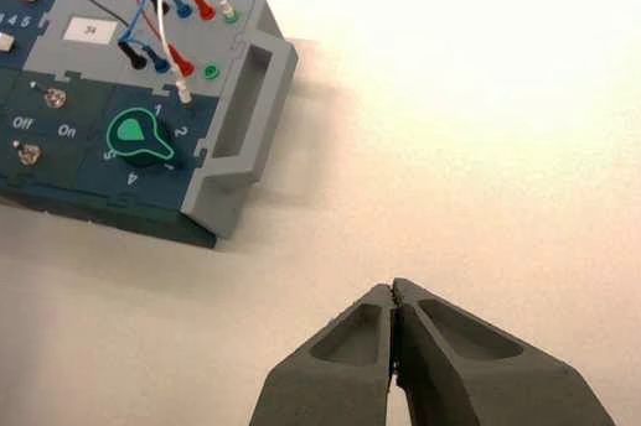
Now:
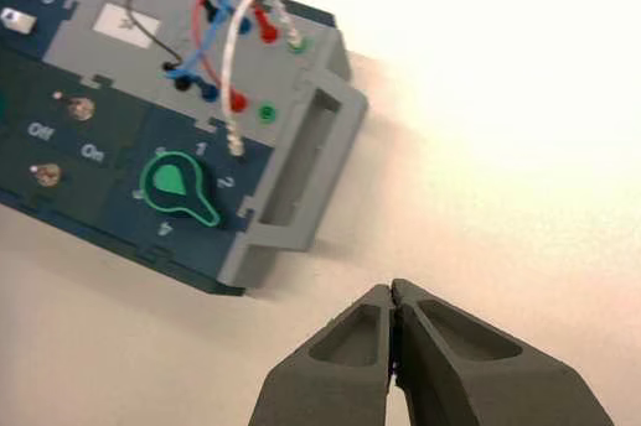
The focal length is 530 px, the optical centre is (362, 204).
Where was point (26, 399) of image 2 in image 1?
[60, 382]
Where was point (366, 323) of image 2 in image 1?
on the gripper
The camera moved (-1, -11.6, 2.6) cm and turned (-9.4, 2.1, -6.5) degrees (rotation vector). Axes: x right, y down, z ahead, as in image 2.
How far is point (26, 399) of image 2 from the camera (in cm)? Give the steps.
Match in image 1: (60, 382)
Lens distortion: small
Corrected for the turn = (60, 382) rotated by (9.4, -2.1, 6.5) degrees = (32, 257)
Shift in y = 257 − 399 = -142 px
Pixels from centre = 257 − 204 = 53 px
Depth = (focal length × move down − pixels from centre × move ahead) / shift = (530 × (-11.6) − 53 × 2.6) / (-142) = (-6148 − 137.8) / (-142) = -6285.8 / (-142) = 44.3 cm
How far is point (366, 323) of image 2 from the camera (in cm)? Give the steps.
Match in image 1: it moves with the camera, so can't triangulate
Depth by eye ≈ 10.6 cm
